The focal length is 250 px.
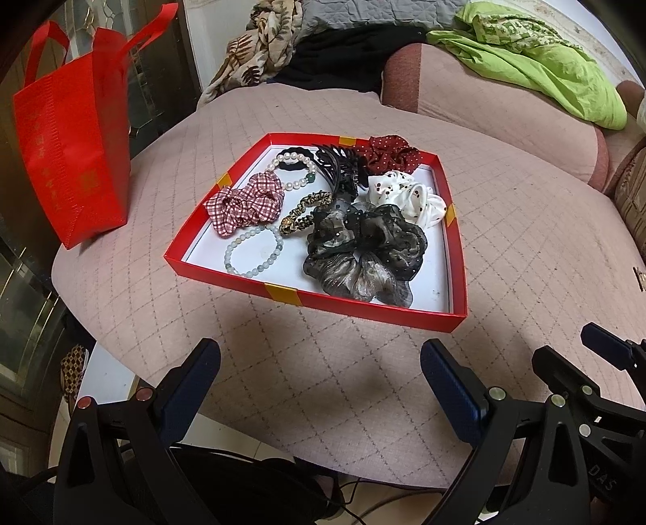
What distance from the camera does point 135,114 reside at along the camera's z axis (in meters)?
0.616

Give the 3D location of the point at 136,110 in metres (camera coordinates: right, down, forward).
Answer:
(-0.726, -0.627, 0.615)

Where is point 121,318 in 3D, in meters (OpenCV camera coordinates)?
(-0.216, 0.052, 0.200)

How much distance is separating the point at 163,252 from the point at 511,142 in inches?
31.54

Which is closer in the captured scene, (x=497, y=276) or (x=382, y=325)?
(x=382, y=325)

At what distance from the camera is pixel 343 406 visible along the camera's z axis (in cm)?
15.9

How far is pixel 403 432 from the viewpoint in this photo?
0.145 m

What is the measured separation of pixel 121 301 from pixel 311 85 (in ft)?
2.227

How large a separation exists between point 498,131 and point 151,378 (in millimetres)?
836

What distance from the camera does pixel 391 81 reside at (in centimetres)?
50.4

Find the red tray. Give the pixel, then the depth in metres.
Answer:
[375,309], 0.176 metres

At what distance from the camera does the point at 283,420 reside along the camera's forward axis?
0.508ft

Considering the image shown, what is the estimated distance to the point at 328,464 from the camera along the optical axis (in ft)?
0.451

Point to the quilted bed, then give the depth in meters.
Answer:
(282, 383), 0.169 meters

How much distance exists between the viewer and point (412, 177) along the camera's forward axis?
0.261 m

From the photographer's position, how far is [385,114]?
1.575 ft

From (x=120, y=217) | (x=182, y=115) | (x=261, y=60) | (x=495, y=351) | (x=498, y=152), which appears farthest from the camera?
(x=182, y=115)

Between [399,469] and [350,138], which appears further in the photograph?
[350,138]
